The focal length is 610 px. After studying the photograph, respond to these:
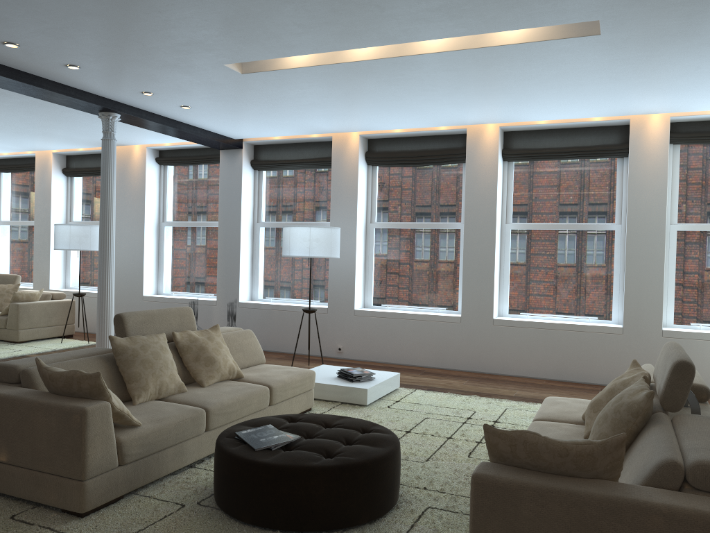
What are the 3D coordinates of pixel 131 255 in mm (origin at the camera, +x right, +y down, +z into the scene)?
(-3543, -170, 9741)

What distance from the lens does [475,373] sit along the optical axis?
749 centimetres

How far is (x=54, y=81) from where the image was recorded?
5943mm

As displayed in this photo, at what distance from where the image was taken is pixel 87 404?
3.16m

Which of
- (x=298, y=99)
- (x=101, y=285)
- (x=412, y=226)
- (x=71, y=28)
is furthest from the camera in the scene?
(x=412, y=226)

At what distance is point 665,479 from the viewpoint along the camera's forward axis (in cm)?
222

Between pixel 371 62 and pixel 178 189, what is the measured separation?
561 cm

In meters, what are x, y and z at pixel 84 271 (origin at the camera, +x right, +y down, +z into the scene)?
(-4.65, 0.08, 10.59)

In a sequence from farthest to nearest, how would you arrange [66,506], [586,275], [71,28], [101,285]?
[586,275]
[101,285]
[71,28]
[66,506]

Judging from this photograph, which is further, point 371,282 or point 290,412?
point 371,282

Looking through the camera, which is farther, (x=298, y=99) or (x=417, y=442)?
(x=298, y=99)

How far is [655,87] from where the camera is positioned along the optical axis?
560 centimetres

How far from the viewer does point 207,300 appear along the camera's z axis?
9.16m

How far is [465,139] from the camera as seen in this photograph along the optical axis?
7889 millimetres

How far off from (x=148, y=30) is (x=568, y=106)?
13.7ft

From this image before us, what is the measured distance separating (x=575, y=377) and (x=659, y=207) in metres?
2.12

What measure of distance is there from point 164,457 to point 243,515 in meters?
0.81

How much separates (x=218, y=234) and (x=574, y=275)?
4978 millimetres

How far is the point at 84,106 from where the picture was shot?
21.4 ft

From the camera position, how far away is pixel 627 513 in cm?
210

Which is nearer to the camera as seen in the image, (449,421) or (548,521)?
(548,521)

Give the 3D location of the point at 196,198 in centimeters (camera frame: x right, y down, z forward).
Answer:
(-250, -108, 969)

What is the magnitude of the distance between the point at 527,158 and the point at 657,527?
6.02 meters
